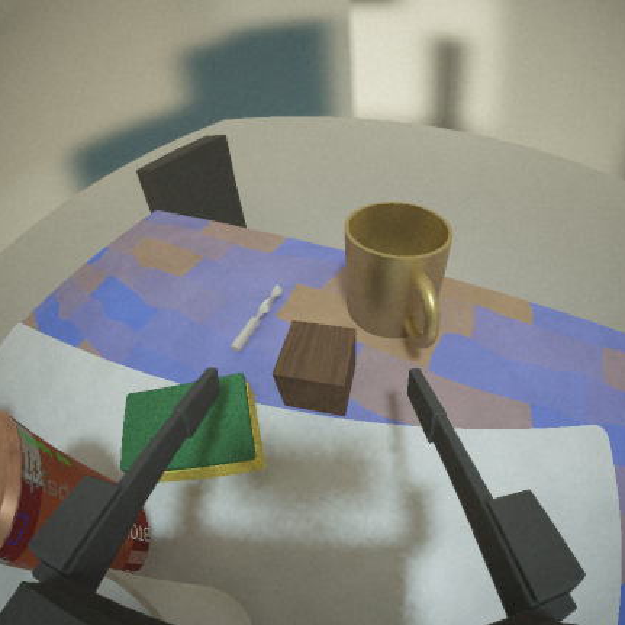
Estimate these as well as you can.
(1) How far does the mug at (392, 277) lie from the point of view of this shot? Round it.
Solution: 19 cm
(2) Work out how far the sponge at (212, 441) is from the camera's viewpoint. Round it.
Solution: 16 cm
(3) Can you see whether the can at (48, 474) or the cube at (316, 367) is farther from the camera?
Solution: The cube
